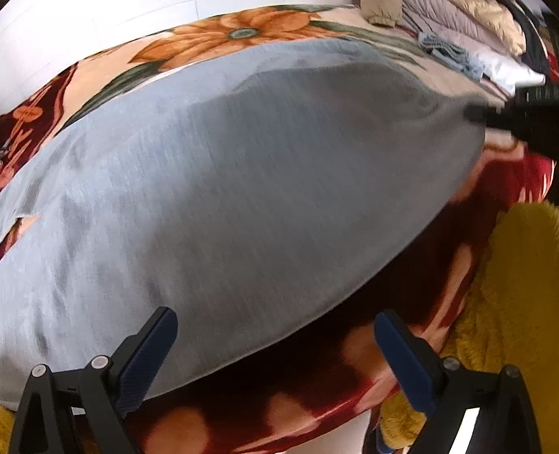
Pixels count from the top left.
am i right that the spot at pixel (283, 58) is further from camera than the spot at pixel (475, 252)
(Y/N)
=> Y.
Depth reading at the spot at pixel (103, 242) (millimeters)? Just the number.
=> 138
What's the depth to the spot at pixel (361, 338) (millimeters)? Just the number.
=> 139
Check the photo: how much farther is the spot at pixel (169, 137) than the spot at pixel (305, 406) (millimeters)? Just the number.
=> 32
